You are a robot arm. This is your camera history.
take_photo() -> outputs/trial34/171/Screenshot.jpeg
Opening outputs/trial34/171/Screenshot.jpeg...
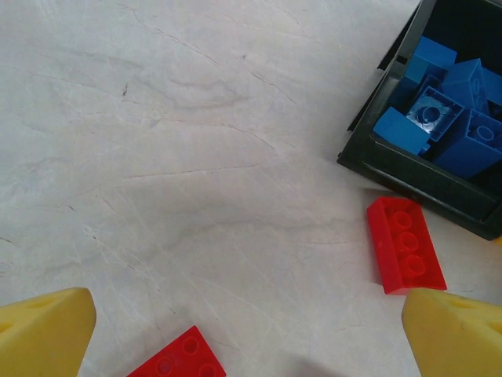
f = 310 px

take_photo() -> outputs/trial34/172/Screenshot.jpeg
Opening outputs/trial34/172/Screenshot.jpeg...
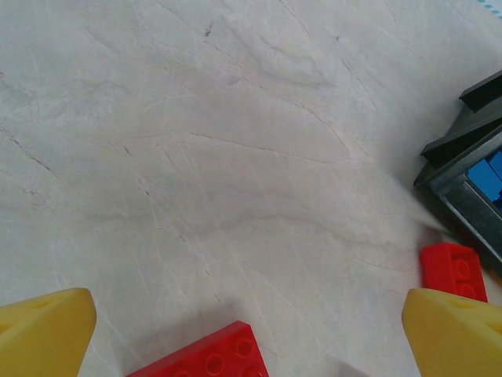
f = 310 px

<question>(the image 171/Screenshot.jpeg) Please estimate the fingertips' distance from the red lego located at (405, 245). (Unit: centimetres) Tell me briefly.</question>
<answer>Distance is 15.7 centimeters.</answer>
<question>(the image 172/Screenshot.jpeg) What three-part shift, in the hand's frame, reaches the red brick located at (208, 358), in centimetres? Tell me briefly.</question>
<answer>Move 1.8 centimeters to the left, 6.0 centimeters down and 2.5 centimeters forward.</answer>
